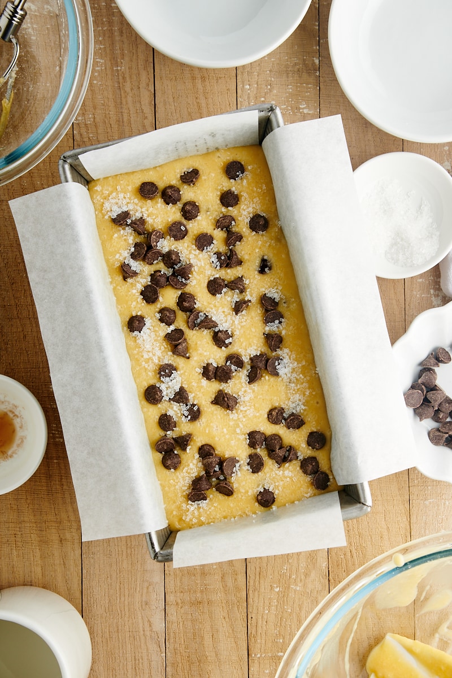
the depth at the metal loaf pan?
482 millimeters
